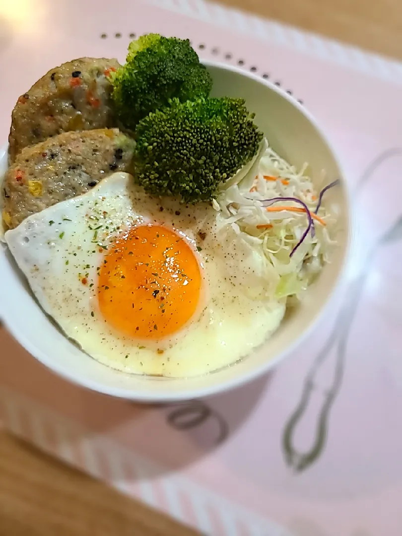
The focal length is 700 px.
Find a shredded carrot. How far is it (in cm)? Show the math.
Location: (295, 210)
Opposite edges: (267, 206), (326, 223)
Size in pixels = √((326 − 267)² + (223 − 206)²) = 61 px
True size ≈ 2.4 cm
Distance from the camera = focal length × true size / size in pixels = 700 × 2.4 / 61 = 27.5 cm
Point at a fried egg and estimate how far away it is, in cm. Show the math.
Location: (146, 280)
Opposite edges: (9, 231), (273, 329)
Size in pixels = √((273 − 9)² + (329 − 231)²) = 282 px
True size ≈ 10.6 cm
Distance from the camera = focal length × true size / size in pixels = 700 × 10.6 / 282 = 26.3 cm
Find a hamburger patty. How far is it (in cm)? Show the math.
Location: (63, 102)
Opposite edges: (8, 138), (119, 65)
Size in pixels = √((119 − 8)² + (138 − 65)²) = 133 px
True size ≈ 4.8 cm
Distance from the camera = focal length × true size / size in pixels = 700 × 4.8 / 133 = 25.3 cm
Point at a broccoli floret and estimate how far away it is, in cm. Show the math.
Location: (194, 147)
Opposite edges: (136, 172), (252, 121)
Size in pixels = √((252 − 136)² + (172 − 121)²) = 127 px
True size ≈ 4.6 cm
Distance from the camera = focal length × true size / size in pixels = 700 × 4.6 / 127 = 25.4 cm
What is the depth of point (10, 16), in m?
0.34
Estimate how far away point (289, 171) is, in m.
0.28
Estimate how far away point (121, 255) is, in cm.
26.7
